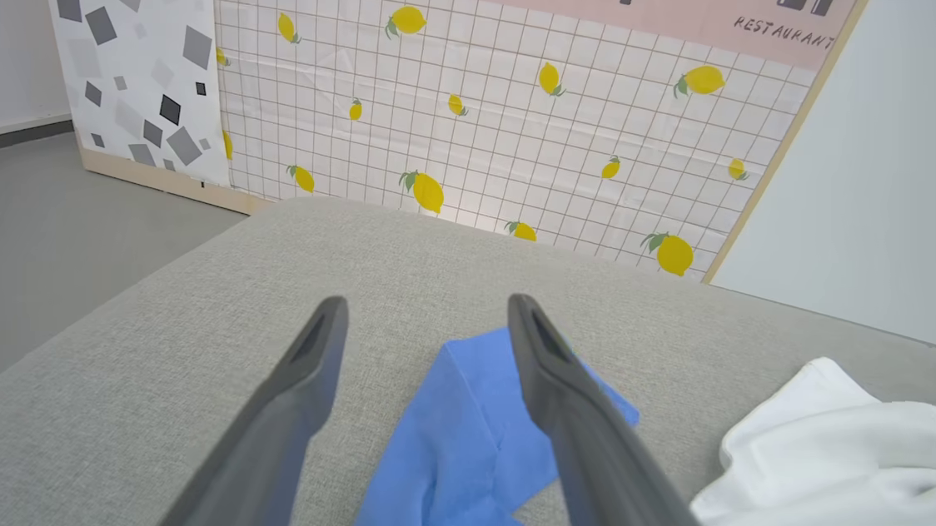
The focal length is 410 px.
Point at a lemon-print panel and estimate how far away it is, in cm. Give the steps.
Pixel: (503, 119)
Opposite edges: (215, 68), (763, 172)
Apparent size = √((763 − 215)² + (172 − 68)²) = 558 px
True size ≈ 124.4 cm
Depth = focal length × true size / apparent size = 410 × 124.4 / 558 = 91.4 cm
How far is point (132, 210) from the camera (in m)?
1.115
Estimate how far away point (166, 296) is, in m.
0.314
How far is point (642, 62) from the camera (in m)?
0.768
